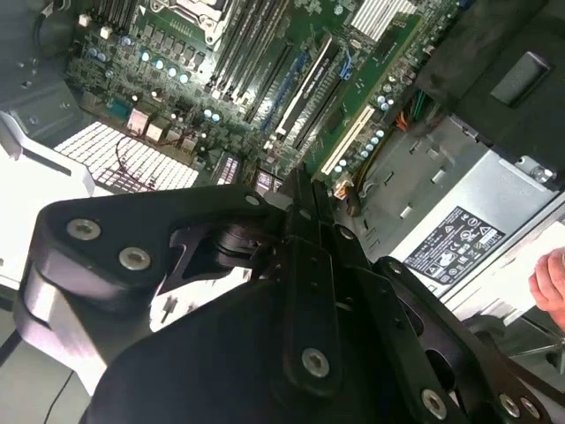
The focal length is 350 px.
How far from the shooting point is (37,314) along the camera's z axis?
78 mm

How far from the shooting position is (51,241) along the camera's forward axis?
68mm

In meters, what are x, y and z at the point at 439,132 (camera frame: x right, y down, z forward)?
(0.135, -0.065, 0.296)

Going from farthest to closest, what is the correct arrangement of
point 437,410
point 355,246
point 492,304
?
point 492,304
point 355,246
point 437,410

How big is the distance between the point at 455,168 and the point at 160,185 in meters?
0.25

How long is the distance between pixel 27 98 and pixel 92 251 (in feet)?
0.91

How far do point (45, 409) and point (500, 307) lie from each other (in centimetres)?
191.0

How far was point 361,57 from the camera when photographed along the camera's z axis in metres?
0.34

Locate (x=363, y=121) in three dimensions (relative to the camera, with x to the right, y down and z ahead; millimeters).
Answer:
(84, -90, 358)

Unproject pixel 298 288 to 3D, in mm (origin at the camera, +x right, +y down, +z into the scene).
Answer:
(4, 19, 82)

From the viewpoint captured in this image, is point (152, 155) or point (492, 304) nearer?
point (152, 155)

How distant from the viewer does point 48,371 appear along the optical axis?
5.323 feet

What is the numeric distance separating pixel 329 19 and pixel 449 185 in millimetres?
191

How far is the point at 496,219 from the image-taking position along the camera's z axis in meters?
0.26

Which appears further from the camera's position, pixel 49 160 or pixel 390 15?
pixel 390 15

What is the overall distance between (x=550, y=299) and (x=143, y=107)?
22.00 inches

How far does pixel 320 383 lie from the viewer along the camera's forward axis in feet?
0.20

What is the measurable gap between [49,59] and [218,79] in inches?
6.05

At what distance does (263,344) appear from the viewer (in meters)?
0.07

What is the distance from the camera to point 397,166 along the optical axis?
0.34 meters

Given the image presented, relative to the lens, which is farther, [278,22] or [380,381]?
[278,22]

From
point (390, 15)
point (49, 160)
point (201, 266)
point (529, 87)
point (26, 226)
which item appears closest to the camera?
point (201, 266)

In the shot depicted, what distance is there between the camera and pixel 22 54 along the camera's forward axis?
28.5 centimetres
